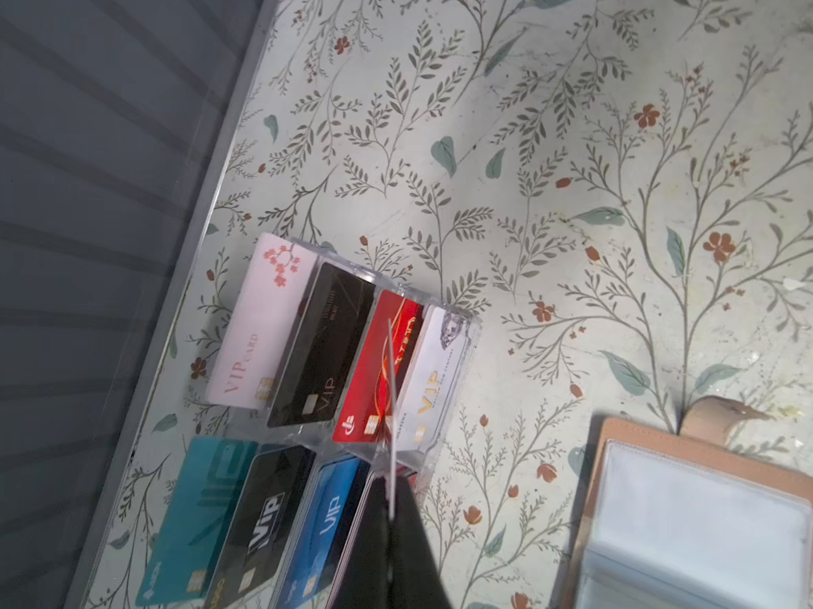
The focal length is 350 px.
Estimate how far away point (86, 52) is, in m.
0.256
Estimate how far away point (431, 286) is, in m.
0.264
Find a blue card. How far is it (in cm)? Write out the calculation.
Location: (219, 460)
Edges: (166, 513), (225, 533)
Span in the image = √((225 - 166)² + (533 - 513)²) = 62 px
Actual span ≈ 3.3 cm
Distance = focal length × actual span / span in the image = 350 × 3.3 / 62 = 18.6 cm
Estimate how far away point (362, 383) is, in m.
0.202
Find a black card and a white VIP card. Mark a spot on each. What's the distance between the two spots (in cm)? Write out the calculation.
Black card: pixel (334, 319), depth ≈ 19.7 cm
White VIP card: pixel (431, 377), depth ≈ 22.2 cm
Gap across the image ≈ 6.8 cm
Depth gap = 22.2 - 19.7 = 2.5 cm
Distance = √(gap across the image² + depth gap²) = √(6.8² + 2.5²) = 7.2 cm
